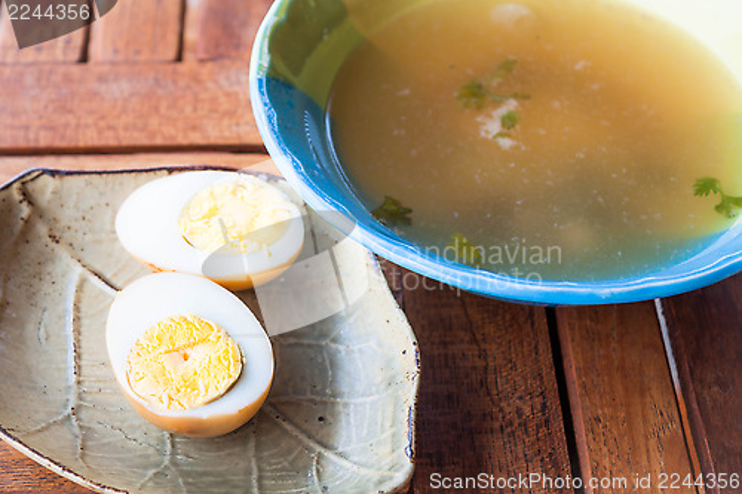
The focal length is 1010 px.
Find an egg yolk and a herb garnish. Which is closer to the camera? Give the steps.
Egg yolk: at (183, 364), depth ≈ 26.3 cm
Herb garnish: at (486, 88), depth ≈ 31.8 cm
Depths: 26.3 < 31.8
Answer: egg yolk
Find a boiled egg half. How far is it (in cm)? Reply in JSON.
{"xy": [212, 227], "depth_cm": 28.6}
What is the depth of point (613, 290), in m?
0.243
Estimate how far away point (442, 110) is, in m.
0.313
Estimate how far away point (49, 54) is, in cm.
33.7
